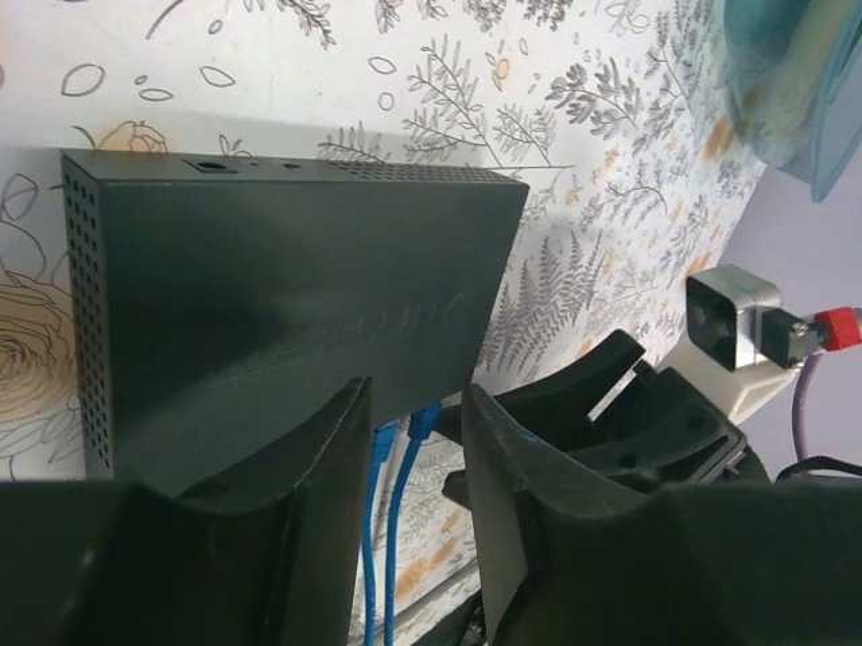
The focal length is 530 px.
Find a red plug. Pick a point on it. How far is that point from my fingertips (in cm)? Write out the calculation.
Where the fingertips would meet: pixel (415, 392), depth ≈ 14.9 cm
Red plug: pixel (842, 323), depth ≈ 22.9 cm
Forward = object depth - fingertip depth = 22.9 - 14.9 = 8.0 cm
Right of the fingertips ≈ 18.6 cm
Down from the fingertips ≈ -2.0 cm
Straight-line distance = √(forward² + right² + down²) = √(8.0² + 18.6² + (-2.0)²) = 20.3 cm
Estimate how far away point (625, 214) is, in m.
0.37
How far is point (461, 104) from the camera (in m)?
0.20
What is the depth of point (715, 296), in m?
0.25
